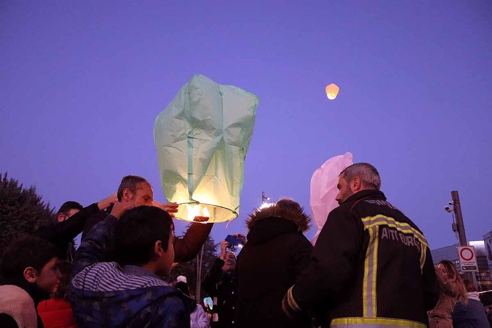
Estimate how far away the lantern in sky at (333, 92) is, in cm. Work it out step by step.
Edge pixels: (332, 83), (332, 100)
Physical size ≈ 34.2 cm
Apparent size = 100 - 83 = 17 px
Focal length ≈ 420 px
Depth = focal length × physical size / apparent size = 420 × 34.2 / 17 = 844.9 cm
